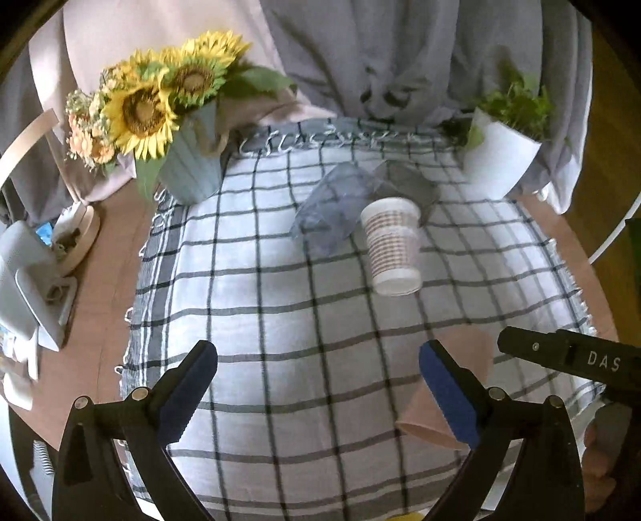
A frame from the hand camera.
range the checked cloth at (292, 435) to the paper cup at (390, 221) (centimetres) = 23.6
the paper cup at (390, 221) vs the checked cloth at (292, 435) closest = checked cloth
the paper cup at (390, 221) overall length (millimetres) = 108
